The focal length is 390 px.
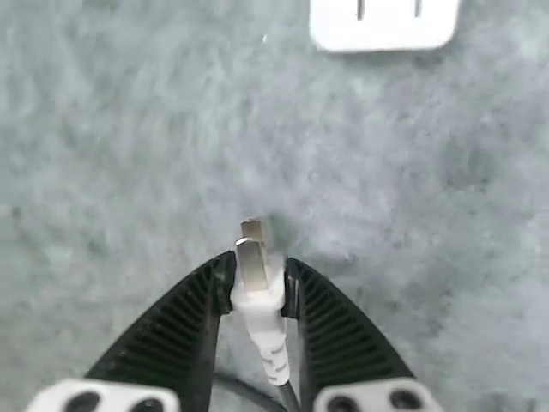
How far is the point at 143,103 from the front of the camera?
0.11 meters

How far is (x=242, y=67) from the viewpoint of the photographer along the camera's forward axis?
0.11m

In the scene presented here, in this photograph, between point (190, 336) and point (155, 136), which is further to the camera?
point (155, 136)

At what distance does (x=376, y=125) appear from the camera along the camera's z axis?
11.3 centimetres

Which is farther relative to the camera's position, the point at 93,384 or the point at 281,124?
the point at 281,124

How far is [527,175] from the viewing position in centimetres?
11.9

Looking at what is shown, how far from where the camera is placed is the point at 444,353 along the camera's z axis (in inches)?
5.86

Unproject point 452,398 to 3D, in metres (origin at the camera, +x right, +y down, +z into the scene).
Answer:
(0.070, 0.079, 0.159)

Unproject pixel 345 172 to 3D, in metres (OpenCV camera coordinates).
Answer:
(0.020, -0.010, 0.119)

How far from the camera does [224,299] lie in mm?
108

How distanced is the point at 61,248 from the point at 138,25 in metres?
0.08

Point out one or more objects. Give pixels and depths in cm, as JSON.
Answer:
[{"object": "prongs", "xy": [251, 245], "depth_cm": 11.2}, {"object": "white two-prong plug", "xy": [257, 300], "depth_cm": 11.1}, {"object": "grey tabletop", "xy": [103, 129], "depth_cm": 11.4}, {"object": "white outlet socket", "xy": [383, 21], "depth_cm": 8.5}]

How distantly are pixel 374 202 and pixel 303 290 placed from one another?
0.121 feet

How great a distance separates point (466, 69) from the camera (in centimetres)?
10.7

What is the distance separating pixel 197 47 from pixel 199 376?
8.2cm

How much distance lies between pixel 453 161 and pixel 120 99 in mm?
100

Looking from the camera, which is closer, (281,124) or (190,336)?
(190,336)

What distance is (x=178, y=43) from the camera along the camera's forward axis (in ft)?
0.34
